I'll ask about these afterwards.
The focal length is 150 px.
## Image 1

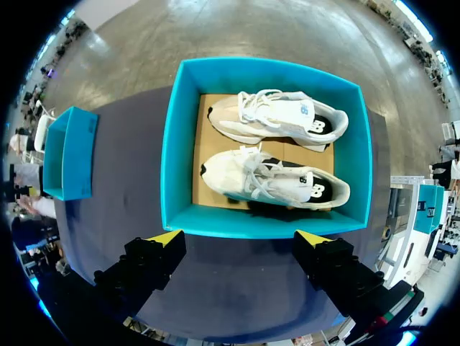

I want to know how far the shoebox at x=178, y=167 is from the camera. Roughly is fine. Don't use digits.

two hundred fifty-two millimetres

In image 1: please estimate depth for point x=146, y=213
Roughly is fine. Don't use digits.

three hundred forty-three millimetres

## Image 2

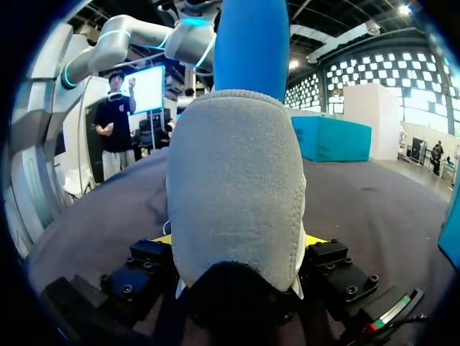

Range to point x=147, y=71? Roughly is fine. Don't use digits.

one thousand four hundred nine millimetres

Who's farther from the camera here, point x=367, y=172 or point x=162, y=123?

point x=162, y=123

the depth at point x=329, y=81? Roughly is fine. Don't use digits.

four thousand three hundred fifty-four millimetres

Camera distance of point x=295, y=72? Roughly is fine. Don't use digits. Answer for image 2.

five thousand two hundred forty-seven millimetres

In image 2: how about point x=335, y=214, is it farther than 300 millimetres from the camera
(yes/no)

no

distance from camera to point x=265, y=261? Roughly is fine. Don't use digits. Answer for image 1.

three hundred forty-six millimetres

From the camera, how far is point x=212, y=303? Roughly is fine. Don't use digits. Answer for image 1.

three hundred forty-five millimetres

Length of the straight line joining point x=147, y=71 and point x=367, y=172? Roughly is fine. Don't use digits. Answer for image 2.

two thousand four hundred twenty-five millimetres

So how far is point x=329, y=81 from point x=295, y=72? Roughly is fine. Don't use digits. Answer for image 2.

one thousand six hundred forty-nine millimetres

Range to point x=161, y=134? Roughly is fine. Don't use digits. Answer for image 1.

three hundred forty-two millimetres

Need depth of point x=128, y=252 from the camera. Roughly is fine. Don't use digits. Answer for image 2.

one hundred fourteen millimetres

